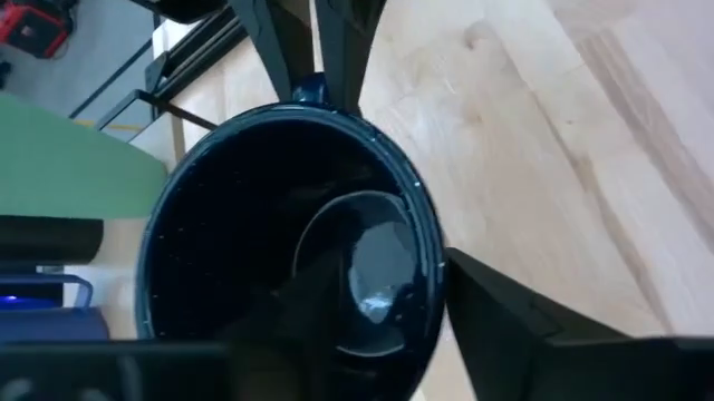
(1) Does the camera see the spot at pixel [441, 29] at a greater distance than the spot at pixel [314, 296]?
Solution: Yes.
(2) Estimate how far from the lens the spot at pixel [142, 134] is. Use centimeters. Digits only.
Solution: 35.7
(3) Estimate the real-world distance between the spot at pixel [595, 137] and the spot at pixel [314, 296]. Use centimeters. Digits only.
Solution: 30.3
(4) What is the depth value of the spot at pixel [450, 342] (centimeters)? Digits only.
Solution: 31.4
